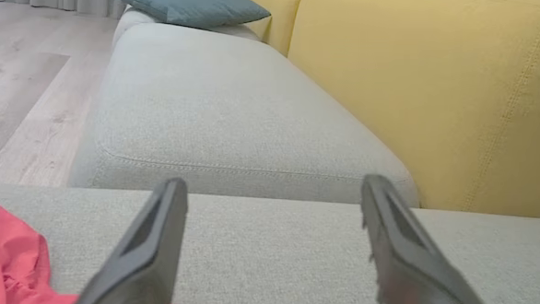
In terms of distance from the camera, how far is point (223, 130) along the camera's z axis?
72.1 centimetres

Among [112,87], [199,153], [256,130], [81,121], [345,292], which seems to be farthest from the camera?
[81,121]

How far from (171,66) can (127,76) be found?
4.28 inches

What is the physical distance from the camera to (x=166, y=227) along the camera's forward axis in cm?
8.7

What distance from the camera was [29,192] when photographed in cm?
43.8

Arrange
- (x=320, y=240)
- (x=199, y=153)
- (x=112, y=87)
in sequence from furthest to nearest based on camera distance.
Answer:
(x=112, y=87) → (x=199, y=153) → (x=320, y=240)

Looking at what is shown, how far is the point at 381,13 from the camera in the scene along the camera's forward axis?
106.3 centimetres

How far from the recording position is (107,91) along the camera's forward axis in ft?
2.828

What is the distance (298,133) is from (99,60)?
1.838 meters

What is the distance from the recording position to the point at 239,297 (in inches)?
13.25

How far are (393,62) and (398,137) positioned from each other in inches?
6.86

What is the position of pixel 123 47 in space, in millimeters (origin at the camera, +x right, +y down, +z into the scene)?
(-397, -283, 1216)

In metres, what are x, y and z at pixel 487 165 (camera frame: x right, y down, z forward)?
(0.350, 0.022, 0.721)

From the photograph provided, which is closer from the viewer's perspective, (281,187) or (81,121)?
(281,187)

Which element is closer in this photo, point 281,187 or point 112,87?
point 281,187

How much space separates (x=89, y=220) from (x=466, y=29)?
0.684m

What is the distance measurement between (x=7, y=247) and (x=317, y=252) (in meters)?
0.249

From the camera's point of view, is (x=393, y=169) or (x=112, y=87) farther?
(x=112, y=87)

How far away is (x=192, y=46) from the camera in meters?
1.257

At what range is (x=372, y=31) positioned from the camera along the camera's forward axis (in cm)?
108.2

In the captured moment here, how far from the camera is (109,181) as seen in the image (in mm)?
620

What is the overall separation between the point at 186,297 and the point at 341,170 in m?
0.440

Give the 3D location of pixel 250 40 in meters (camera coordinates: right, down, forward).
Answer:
(-0.070, -0.393, 1.594)
